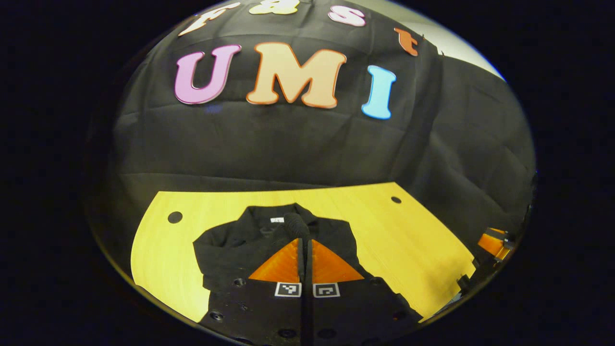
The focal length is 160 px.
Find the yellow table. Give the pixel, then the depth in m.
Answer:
(413, 240), 0.343 m

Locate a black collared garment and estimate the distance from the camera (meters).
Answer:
(230, 250), 0.257 meters

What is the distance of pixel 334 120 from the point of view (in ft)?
1.830

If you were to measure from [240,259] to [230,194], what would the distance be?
0.277 meters

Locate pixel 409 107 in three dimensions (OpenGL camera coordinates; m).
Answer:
(0.460, 0.346, -0.509)

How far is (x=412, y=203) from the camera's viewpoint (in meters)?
0.542

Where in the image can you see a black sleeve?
(296, 225)

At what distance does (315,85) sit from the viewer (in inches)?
18.37

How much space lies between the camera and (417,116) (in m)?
0.519

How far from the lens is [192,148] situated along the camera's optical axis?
501 millimetres

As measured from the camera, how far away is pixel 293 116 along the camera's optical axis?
1.726 ft

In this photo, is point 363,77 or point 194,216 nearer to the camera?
point 194,216

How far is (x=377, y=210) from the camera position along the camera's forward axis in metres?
0.477

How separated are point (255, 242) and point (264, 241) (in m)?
0.021

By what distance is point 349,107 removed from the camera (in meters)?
0.533

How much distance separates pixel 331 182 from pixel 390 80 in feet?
2.052

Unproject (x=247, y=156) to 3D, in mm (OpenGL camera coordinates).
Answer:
(-243, 86, -582)

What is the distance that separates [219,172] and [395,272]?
0.740 m

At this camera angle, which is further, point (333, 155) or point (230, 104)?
point (333, 155)

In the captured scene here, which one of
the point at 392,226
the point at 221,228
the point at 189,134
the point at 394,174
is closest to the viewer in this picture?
the point at 221,228
